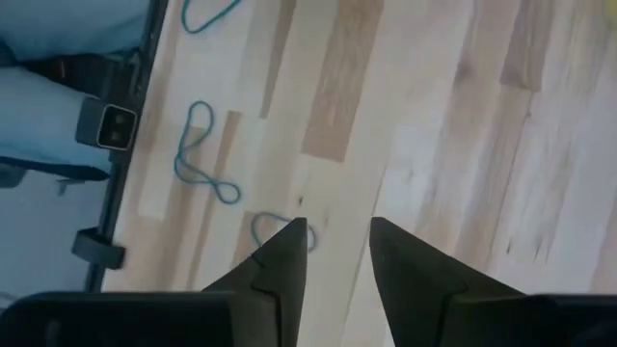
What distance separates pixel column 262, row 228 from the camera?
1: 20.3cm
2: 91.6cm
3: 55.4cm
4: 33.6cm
4
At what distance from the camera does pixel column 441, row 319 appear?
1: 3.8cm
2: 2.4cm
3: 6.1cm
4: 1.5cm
3
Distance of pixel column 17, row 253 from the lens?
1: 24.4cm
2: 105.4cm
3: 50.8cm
2
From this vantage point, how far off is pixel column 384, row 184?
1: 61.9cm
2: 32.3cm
2
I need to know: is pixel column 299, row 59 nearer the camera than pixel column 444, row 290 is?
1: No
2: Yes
1
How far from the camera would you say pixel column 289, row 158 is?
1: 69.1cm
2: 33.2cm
2
